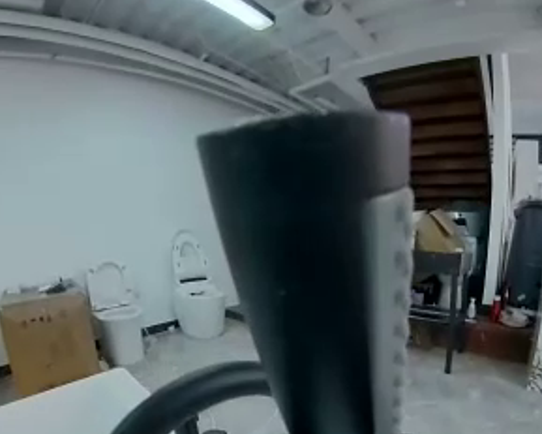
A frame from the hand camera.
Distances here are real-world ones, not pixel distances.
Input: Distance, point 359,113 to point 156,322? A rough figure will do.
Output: I'd say 3.2 metres.
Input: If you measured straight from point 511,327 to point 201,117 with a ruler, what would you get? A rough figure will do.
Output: Just about 3.7 metres.
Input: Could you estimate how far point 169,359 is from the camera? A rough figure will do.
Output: About 2.2 metres from the camera.
